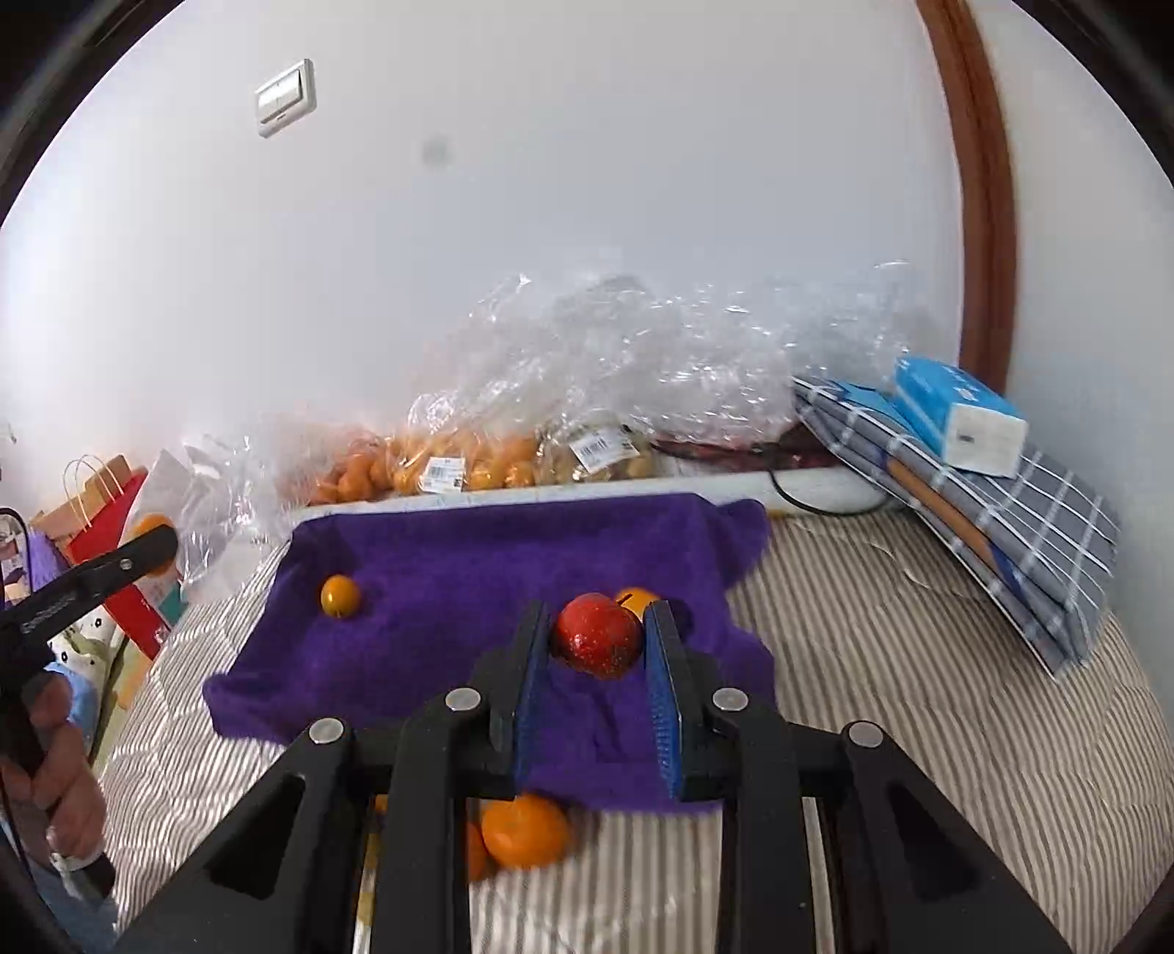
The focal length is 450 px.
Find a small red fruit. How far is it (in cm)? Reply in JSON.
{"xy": [596, 635], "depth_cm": 10.9}
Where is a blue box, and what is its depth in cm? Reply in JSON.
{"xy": [954, 423], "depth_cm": 26.9}
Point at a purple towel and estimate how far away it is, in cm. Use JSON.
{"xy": [470, 573], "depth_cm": 33.2}
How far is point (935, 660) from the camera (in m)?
0.205
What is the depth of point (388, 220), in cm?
38.0
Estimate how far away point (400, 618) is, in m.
0.301
